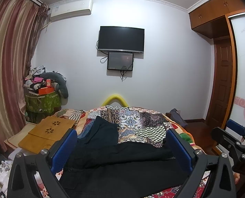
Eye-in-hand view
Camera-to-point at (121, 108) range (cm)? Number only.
105.4

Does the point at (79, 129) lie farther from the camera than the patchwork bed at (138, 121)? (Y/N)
N

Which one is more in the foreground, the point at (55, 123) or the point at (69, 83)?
point at (55, 123)

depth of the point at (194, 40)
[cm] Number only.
154.5

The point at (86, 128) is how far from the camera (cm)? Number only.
68.8

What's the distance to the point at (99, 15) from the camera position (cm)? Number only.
138.8

